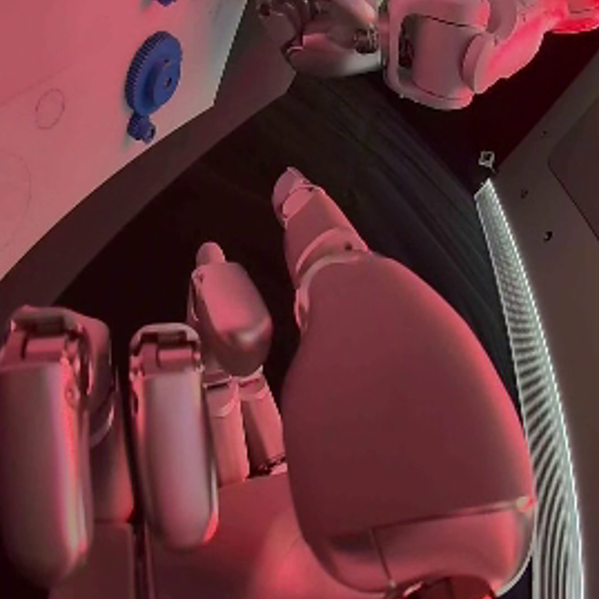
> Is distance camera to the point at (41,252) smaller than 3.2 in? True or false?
false
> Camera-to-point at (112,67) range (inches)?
Roughly 6.4 in.
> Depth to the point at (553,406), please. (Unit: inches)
Looks like 44.4 in.
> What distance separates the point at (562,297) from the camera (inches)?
The point at (562,297) sits about 53.1 in away.
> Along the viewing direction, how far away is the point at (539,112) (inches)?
Close to 83.1 in.
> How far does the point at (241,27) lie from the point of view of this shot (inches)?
The camera is 12.0 in from the point at (241,27).
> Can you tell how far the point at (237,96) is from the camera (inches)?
Roughly 17.5 in.
